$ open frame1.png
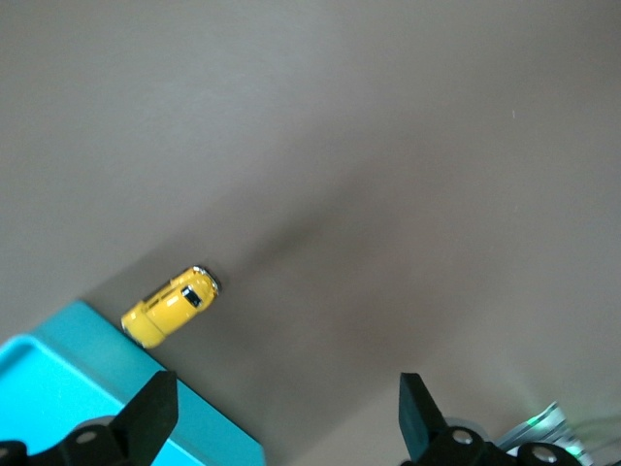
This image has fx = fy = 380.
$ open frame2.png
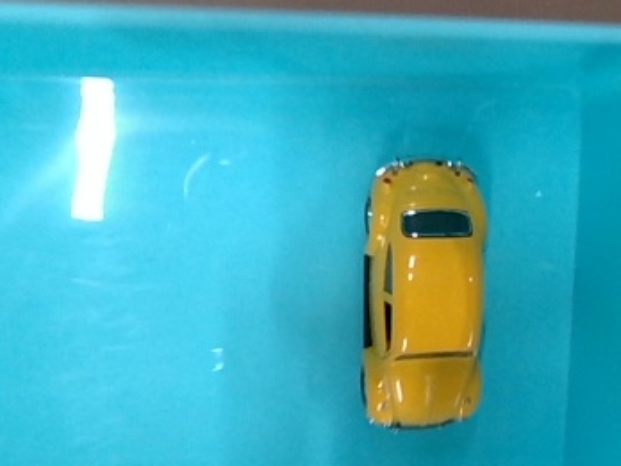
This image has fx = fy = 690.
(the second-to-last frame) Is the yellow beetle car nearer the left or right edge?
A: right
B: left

B

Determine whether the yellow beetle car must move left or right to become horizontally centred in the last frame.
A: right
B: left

B

